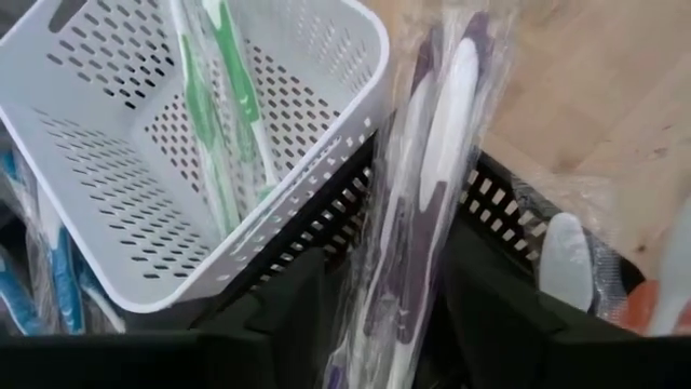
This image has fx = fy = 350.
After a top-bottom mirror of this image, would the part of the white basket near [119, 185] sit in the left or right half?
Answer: left
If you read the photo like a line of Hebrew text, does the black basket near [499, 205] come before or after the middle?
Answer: before
